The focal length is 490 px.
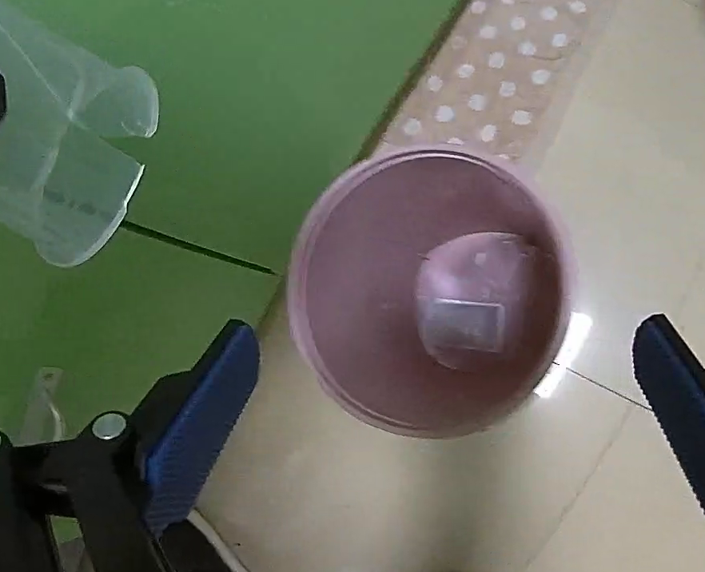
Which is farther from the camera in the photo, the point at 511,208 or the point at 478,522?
the point at 478,522

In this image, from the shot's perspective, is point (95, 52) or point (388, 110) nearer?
point (95, 52)

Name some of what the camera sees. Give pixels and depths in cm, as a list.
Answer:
- pale plastic container [471,306]: 48.8 cm
- pink round waste bin [356,402]: 35.2 cm

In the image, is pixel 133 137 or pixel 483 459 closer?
pixel 133 137

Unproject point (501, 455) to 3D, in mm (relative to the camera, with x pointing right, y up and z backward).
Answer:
(176, -219, -574)

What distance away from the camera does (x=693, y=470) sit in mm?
74

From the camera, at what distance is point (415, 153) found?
35.6 cm

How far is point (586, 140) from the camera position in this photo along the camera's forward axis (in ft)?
1.888

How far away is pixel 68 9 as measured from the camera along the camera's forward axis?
206mm

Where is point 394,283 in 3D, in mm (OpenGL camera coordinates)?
(42, 3, -496)

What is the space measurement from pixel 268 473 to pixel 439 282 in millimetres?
387

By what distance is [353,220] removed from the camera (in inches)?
16.04

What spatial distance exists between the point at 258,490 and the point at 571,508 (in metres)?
0.425

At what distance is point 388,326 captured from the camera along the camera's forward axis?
48.6cm

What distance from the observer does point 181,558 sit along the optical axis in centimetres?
64.5

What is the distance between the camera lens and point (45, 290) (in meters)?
0.304

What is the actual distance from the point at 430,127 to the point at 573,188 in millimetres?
213

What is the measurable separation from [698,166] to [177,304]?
2.138 feet
